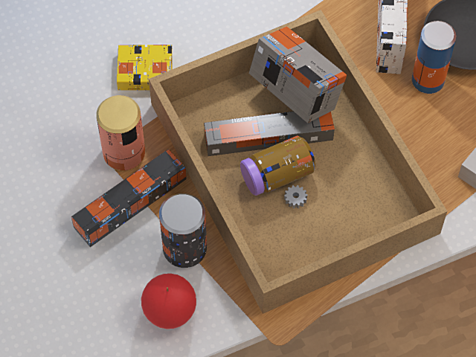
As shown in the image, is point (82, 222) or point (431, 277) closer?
point (82, 222)

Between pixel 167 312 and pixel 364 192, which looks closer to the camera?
pixel 167 312

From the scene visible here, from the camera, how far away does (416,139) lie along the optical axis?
2.089m

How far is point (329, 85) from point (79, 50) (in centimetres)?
43.7

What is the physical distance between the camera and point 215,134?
6.718 ft

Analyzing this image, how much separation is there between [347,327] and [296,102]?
2.961 ft

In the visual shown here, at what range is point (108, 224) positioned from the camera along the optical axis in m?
1.985

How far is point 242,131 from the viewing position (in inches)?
80.74

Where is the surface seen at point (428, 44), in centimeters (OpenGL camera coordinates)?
(28.9, 20.2, -201.6)

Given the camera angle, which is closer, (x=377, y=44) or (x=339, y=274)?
(x=339, y=274)

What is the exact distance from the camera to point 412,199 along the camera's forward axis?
2.029 meters

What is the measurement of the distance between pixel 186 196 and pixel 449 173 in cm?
43.3

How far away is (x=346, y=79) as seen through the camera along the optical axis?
2097mm

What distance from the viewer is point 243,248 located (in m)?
1.915

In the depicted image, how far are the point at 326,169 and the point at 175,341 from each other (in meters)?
0.363

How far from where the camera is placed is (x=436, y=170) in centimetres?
206.3

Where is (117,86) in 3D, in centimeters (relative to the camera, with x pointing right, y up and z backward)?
(-19.2, 14.7, -212.2)
